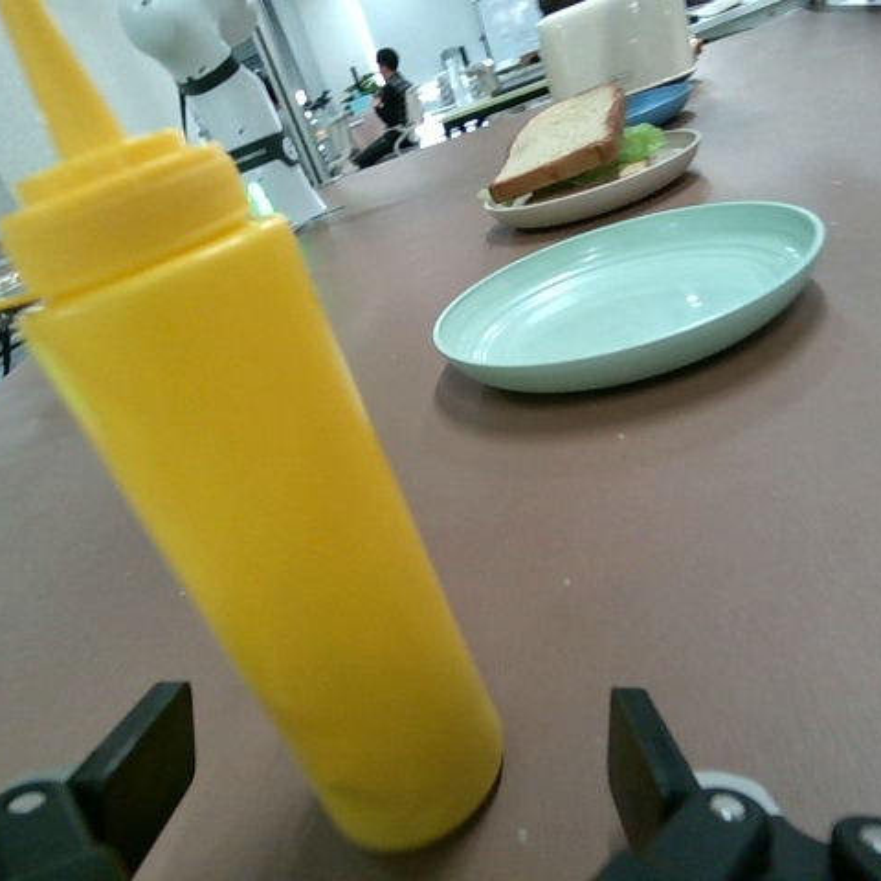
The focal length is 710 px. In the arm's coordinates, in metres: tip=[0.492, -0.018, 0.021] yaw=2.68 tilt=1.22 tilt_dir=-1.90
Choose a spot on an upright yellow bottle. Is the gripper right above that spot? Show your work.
Upright yellow bottle: pixel (241, 476)
Going straight down, the gripper lands at: (407, 702)
Offset right in the image ≈ 0.004 m
Offset up in the image ≈ -0.019 m (measured in the arm's xy plane; from this camera angle, the point appears above the landing spot)
Image right, in the arm's axes = (cos(yaw), sin(yaw)) = (cos(2.68), sin(2.68)) = (-0.895, 0.445)
Image up, in the arm's axes = (-sin(yaw), cos(yaw)) = (-0.445, -0.895)
Move = offset right * image right + offset up * image up = 0.004 * (-0.895, 0.445) + (-0.019) * (-0.445, -0.895) = (0.005, 0.019) m
New position = tip + move = (0.492, -0.018) + (0.005, 0.019) = (0.497, 0.001) m
Distance to move = sqrt(0.005^2 + 0.019^2) = 0.01965 m
Lined up (within 0.02 m)? 0.01965 < 0.02, so yes
